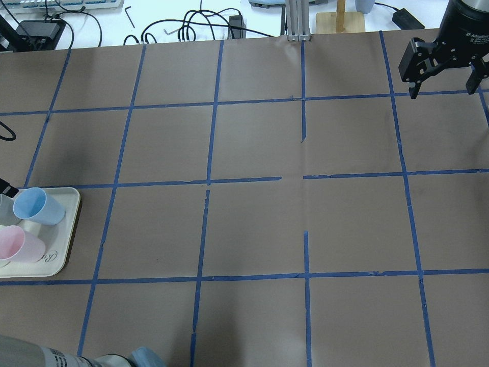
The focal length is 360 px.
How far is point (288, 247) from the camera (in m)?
0.810
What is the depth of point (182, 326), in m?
0.756
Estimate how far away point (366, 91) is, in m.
0.981
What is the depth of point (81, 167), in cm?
93.7
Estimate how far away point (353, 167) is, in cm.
89.0
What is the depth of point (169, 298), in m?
0.778
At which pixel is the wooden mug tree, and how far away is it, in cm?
(340, 21), 114.4 cm
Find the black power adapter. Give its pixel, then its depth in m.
(402, 18), 1.162 m
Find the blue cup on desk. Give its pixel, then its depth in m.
(363, 6), 1.179 m
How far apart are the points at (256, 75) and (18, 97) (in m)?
0.703
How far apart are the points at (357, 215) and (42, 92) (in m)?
0.977
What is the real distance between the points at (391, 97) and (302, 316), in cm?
61.2
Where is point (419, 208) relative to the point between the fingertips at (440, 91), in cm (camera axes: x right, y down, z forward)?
5.7, 20.7, 26.3
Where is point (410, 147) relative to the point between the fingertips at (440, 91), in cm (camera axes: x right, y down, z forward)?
5.6, 5.5, 33.1
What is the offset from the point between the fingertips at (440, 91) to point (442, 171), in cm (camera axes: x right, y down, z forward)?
12.5, 11.9, 29.8
